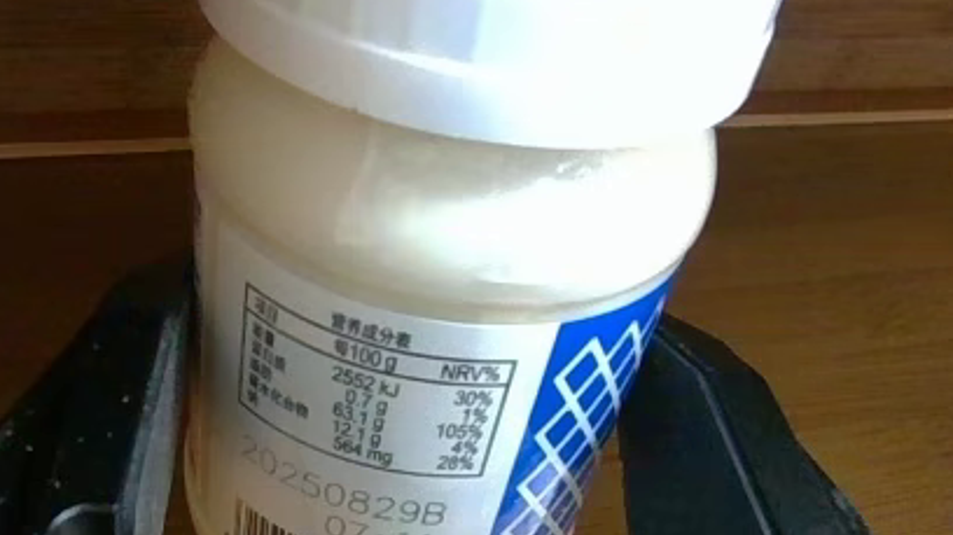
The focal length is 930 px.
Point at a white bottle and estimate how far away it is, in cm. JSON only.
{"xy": [494, 22], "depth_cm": 6.4}
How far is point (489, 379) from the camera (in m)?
0.083
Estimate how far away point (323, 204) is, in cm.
7.7
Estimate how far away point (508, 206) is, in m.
0.074
